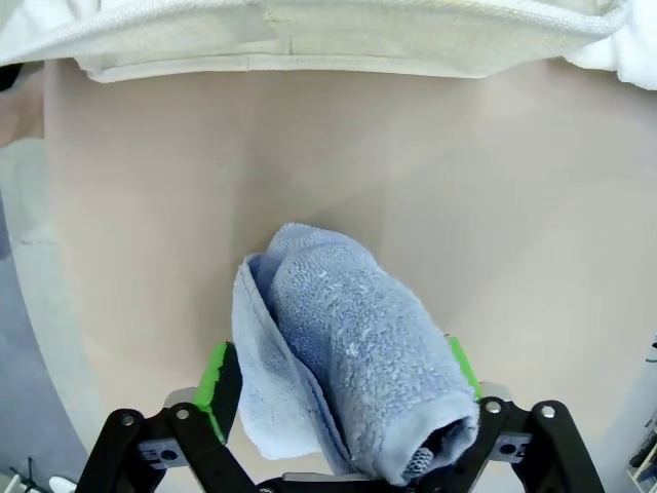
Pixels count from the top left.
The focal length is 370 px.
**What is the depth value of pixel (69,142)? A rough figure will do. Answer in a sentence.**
The estimated depth of pixel (69,142) from the camera is 21 cm.

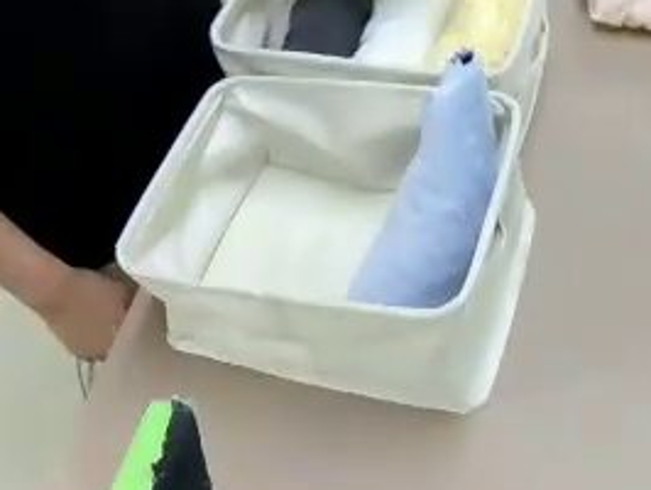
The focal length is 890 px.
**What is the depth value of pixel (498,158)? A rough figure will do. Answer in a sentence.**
The estimated depth of pixel (498,158) from the camera is 66 cm.

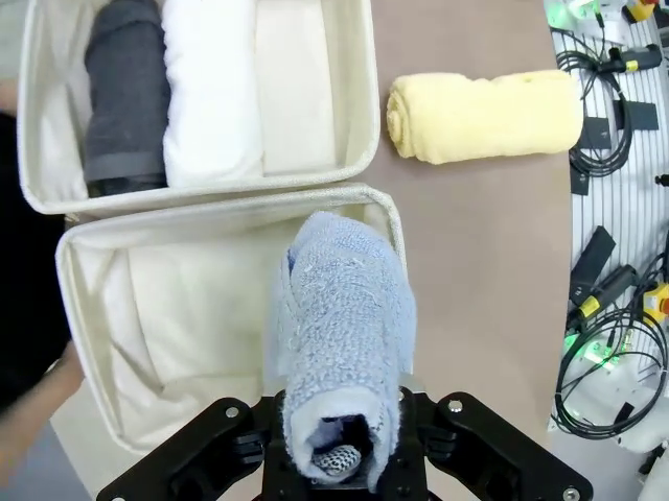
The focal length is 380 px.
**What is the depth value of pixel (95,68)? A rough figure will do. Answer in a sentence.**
The estimated depth of pixel (95,68) from the camera is 26 cm.

